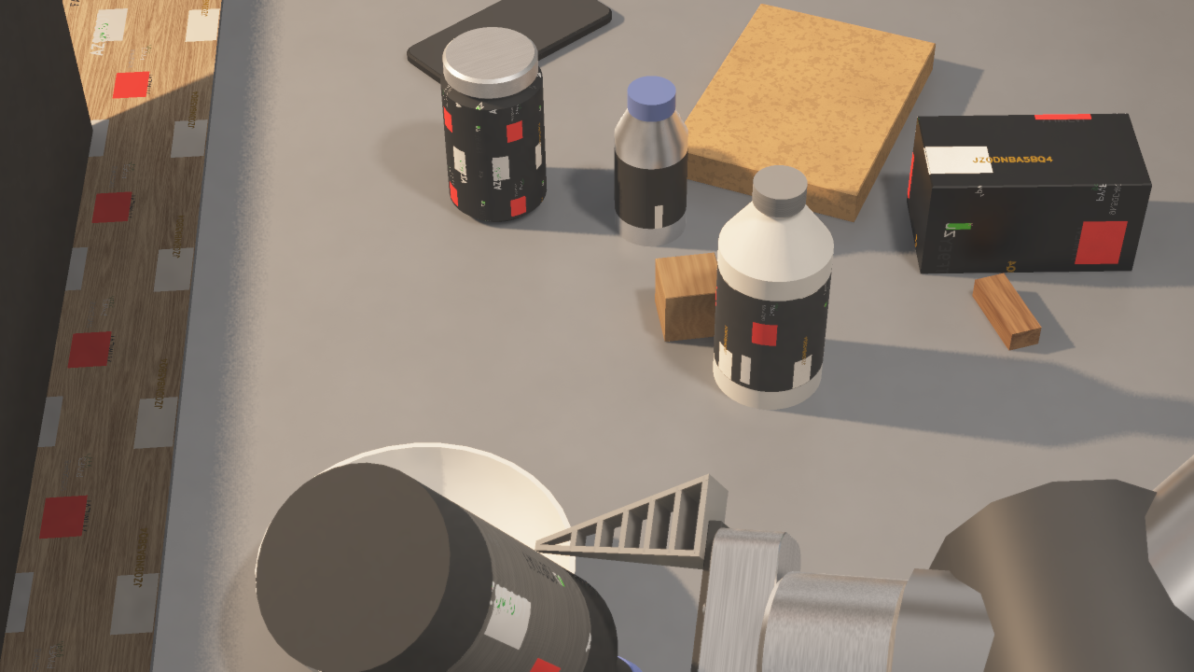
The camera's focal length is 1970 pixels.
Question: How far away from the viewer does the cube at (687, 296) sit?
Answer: 1.19 m.

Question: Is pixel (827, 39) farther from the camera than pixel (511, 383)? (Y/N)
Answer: Y.

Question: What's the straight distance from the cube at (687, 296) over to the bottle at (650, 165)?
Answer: 0.09 m.

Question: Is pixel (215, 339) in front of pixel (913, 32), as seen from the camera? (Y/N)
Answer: Y.

